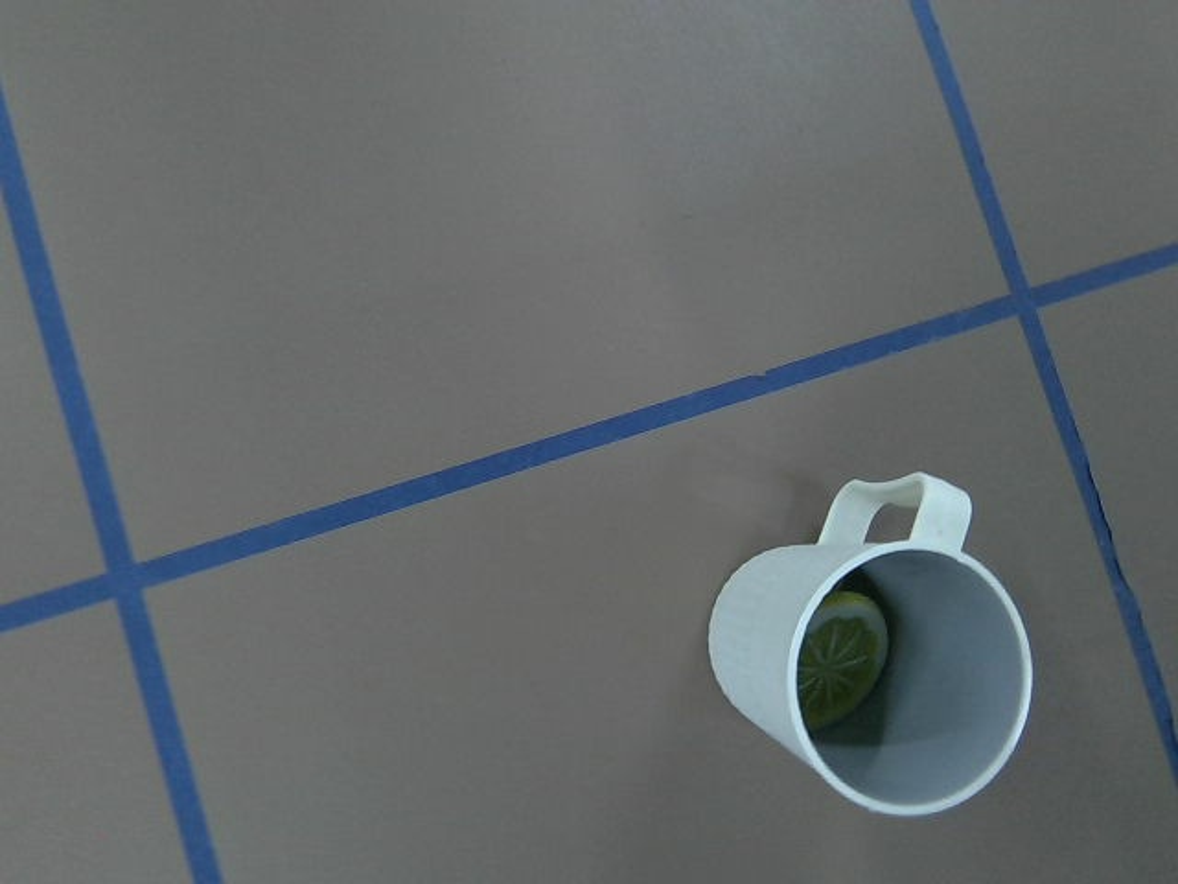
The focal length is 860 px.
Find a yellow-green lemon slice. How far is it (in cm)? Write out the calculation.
Position in the image: (842, 656)
Endpoints: (817, 732), (862, 596)
Apparent size = sqrt((862 - 817)^2 + (732 - 596)^2) = 143 px
True size: about 5.9 cm
Depth = focal length * true size / apparent size = 860 * 5.9 / 143 = 35.5 cm
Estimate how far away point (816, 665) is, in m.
0.346
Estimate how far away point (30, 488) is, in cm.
32.4
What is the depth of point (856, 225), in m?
0.389
